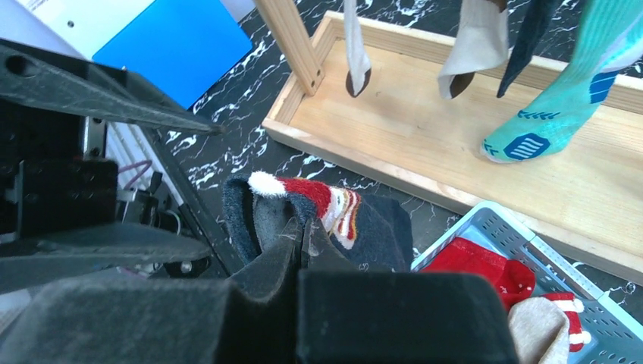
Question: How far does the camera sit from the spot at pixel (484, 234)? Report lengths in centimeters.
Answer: about 43.9 cm

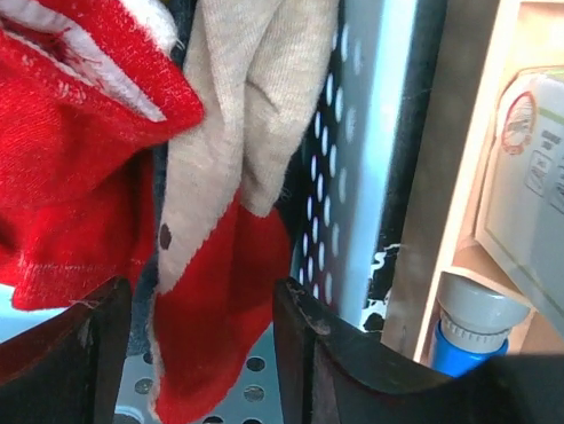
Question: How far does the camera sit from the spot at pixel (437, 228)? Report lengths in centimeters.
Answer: about 16.5 cm

